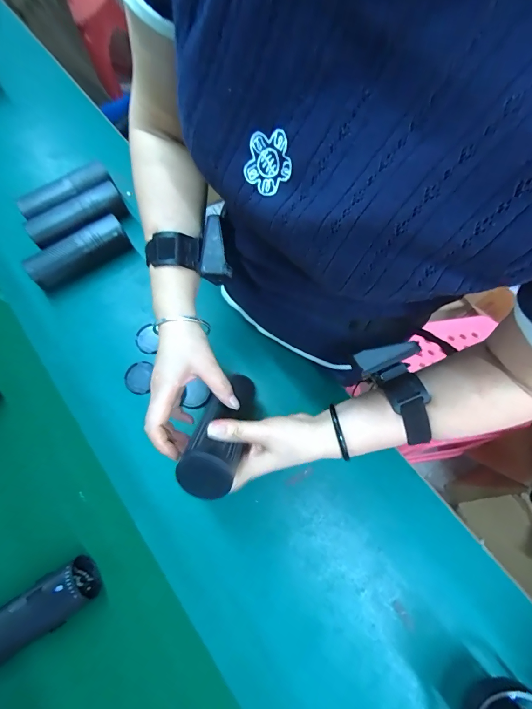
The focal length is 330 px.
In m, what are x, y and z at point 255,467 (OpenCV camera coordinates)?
(-0.011, 0.113, 0.329)

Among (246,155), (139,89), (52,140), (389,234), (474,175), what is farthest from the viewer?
(52,140)

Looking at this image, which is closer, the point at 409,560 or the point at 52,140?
the point at 409,560

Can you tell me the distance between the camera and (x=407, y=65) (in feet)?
0.48

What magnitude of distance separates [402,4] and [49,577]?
580 mm

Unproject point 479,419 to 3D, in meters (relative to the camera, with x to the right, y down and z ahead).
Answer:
(0.188, 0.058, 0.292)

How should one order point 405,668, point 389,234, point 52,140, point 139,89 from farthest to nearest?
point 52,140, point 405,668, point 139,89, point 389,234

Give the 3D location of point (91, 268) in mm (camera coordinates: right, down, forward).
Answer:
(-301, -149, 572)

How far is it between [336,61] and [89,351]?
1.703 feet

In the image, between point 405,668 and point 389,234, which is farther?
point 405,668

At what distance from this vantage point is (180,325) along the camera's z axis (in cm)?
34.3

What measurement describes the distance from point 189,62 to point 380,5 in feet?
0.40

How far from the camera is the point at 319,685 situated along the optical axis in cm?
39.5

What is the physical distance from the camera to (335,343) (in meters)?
0.41

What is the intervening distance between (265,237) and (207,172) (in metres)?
0.06

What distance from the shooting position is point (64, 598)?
377 mm

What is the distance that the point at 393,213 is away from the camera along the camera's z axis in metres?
0.17

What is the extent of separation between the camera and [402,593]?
42.4cm

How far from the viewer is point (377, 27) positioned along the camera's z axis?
0.471 ft

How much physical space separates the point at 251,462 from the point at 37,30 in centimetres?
147.7

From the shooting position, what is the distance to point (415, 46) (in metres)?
0.14

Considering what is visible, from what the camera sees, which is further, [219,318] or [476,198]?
[219,318]

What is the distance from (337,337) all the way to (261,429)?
15.2 centimetres
